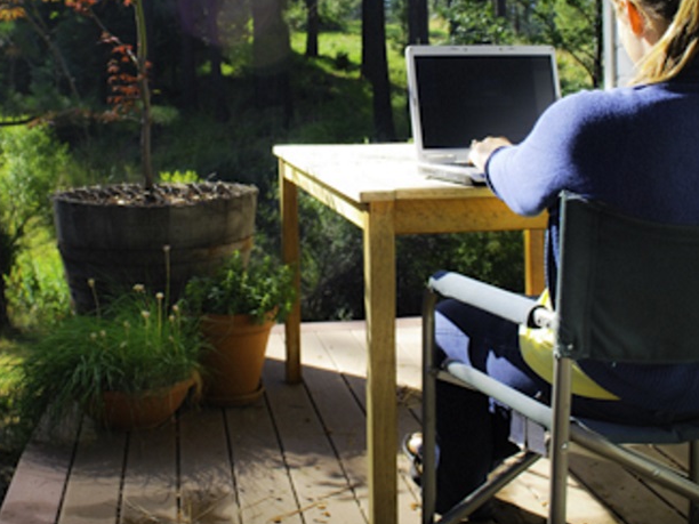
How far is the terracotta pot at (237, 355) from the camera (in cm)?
299.8
